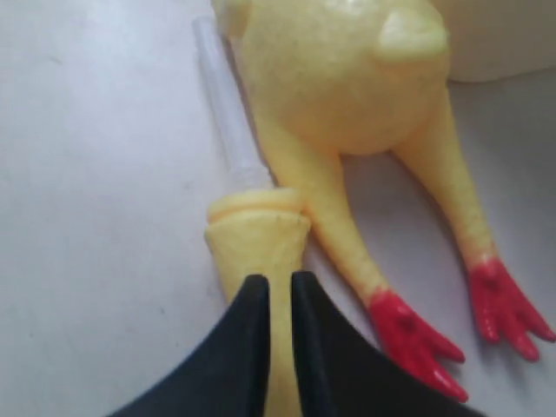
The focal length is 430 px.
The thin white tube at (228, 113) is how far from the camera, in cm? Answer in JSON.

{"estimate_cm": 20.2}

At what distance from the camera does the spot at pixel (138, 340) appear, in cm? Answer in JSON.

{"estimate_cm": 16.8}

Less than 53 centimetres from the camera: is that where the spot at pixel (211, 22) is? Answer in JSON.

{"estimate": true}

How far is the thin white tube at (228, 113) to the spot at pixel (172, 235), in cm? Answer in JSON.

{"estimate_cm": 6.3}

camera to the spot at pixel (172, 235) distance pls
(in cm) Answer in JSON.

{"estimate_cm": 18.4}

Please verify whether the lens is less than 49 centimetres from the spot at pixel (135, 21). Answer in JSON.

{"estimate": true}

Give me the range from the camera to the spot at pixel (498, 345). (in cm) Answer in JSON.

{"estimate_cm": 19.0}

